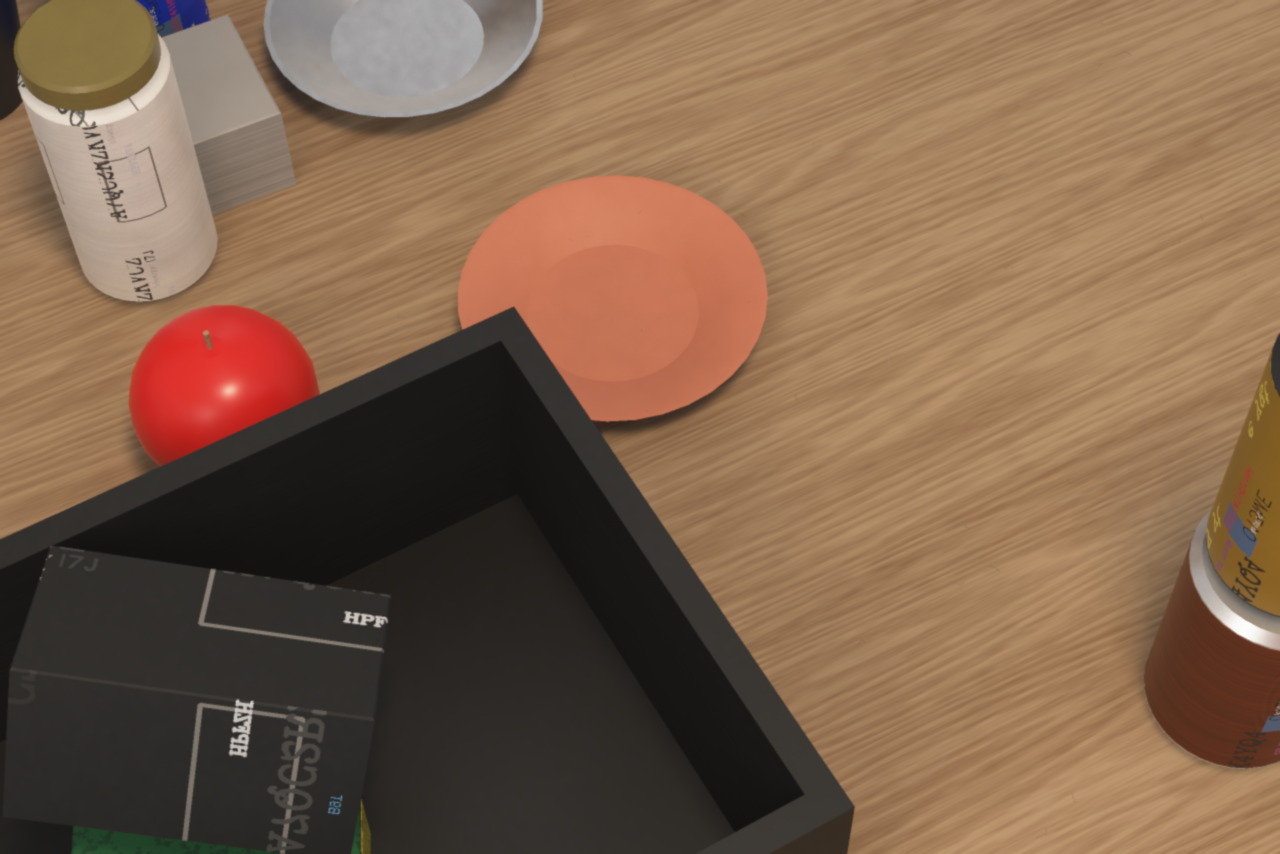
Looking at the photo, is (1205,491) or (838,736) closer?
(838,736)

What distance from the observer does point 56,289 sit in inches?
42.59

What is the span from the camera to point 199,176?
1048mm

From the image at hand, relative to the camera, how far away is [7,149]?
1.133m

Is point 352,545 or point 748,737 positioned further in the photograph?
point 352,545

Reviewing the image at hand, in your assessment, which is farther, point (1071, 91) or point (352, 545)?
point (1071, 91)

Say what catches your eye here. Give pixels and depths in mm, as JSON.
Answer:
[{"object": "plate", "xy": [623, 290], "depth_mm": 1072}, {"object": "jar", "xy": [116, 145], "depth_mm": 980}]

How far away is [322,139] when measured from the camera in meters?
1.135

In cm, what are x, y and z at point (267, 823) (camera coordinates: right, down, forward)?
(-14.0, 15.0, 83.8)

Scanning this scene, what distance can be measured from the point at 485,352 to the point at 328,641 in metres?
0.145

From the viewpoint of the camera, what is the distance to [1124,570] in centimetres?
98.6

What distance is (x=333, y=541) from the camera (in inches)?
37.76

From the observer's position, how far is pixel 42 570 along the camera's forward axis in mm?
867

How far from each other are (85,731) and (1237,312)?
0.576 meters

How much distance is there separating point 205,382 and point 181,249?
120mm

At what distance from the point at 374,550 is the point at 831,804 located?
10.86 inches

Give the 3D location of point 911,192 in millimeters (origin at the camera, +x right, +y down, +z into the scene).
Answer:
(136, -117, 1110)

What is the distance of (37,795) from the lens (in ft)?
2.718
